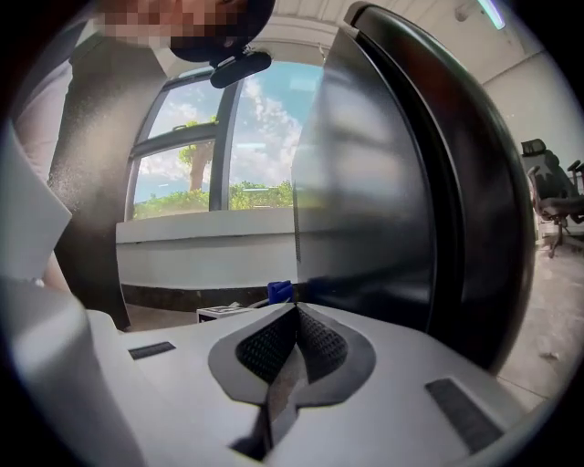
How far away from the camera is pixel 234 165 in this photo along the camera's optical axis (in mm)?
797

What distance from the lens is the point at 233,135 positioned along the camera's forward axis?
780 mm

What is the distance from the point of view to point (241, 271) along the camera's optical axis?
1.597ft

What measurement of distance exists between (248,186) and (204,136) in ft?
1.655

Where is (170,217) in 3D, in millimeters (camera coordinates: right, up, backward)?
(-481, 69, -409)

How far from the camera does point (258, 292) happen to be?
0.485 meters

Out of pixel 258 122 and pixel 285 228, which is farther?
pixel 258 122

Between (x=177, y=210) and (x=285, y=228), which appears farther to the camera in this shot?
(x=177, y=210)

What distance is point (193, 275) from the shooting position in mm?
448

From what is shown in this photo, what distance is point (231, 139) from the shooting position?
30.19 inches

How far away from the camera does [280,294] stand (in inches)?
11.52

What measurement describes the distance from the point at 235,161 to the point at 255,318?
97.8cm

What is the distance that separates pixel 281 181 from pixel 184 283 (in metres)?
0.775

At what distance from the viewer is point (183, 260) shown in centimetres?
44.1

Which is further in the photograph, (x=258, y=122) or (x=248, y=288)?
(x=258, y=122)

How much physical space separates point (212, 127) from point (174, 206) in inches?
23.35

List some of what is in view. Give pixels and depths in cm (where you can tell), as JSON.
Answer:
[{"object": "fridge", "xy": [391, 181]}, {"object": "cloth", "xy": [279, 290], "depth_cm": 29.6}]

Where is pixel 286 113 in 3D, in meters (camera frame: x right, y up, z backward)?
(-0.083, 0.980, -0.887)
